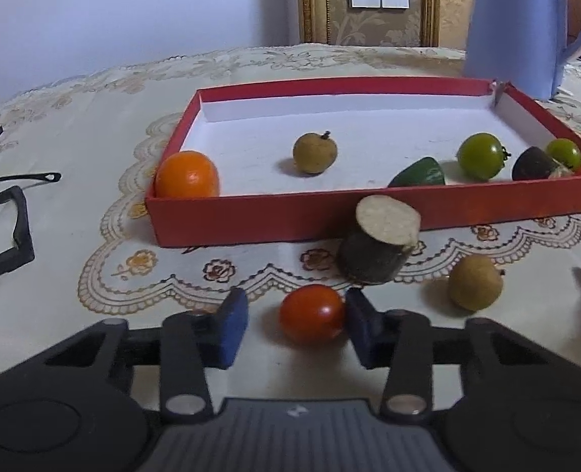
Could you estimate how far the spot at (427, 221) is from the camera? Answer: 20.1 cm
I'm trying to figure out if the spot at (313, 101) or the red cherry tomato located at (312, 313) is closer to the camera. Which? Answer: the red cherry tomato located at (312, 313)
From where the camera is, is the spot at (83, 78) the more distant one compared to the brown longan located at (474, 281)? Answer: yep
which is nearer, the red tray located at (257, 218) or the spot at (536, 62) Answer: the red tray located at (257, 218)
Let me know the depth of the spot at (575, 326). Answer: 14.3 cm
